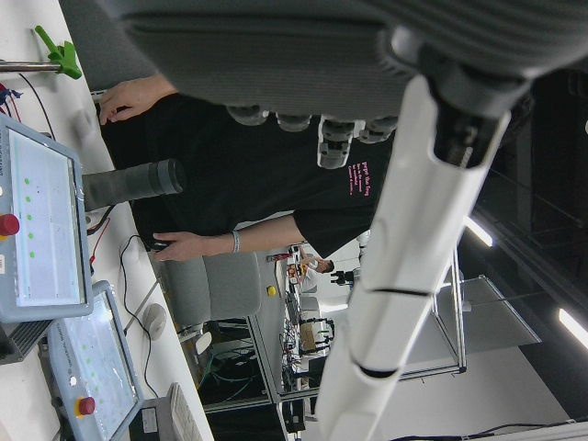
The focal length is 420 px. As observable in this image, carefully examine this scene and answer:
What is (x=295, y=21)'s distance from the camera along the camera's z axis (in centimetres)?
8.7

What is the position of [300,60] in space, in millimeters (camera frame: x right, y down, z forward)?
(1, -36, 97)

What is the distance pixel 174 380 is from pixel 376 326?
1186 mm

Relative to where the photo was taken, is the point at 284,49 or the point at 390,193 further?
the point at 390,193

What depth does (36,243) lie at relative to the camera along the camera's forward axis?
62.9cm

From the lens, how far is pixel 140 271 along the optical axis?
112.8cm

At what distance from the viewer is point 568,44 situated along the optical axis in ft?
0.25

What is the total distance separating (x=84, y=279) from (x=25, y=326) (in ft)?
0.41

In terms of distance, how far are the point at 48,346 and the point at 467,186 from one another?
79.3 centimetres

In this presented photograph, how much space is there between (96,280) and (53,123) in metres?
0.34

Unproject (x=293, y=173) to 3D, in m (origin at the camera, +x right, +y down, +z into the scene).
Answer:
(-0.005, -0.123, 1.145)

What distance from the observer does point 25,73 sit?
0.82 metres

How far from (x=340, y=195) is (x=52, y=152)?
2.370 feet

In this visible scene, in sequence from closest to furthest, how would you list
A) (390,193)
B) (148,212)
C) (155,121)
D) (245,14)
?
1. (245,14)
2. (390,193)
3. (155,121)
4. (148,212)

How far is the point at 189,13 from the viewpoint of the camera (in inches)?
3.49

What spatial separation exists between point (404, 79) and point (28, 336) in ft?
2.29

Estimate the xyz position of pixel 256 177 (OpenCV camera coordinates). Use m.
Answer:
(-0.104, -0.110, 1.137)

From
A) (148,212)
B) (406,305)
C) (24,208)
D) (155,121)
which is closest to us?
(406,305)

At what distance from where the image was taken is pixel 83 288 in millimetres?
719

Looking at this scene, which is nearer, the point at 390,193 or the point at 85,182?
the point at 390,193

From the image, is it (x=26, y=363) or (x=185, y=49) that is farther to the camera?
(x=26, y=363)

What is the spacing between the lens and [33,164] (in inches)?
25.90

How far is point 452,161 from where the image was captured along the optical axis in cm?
10.1
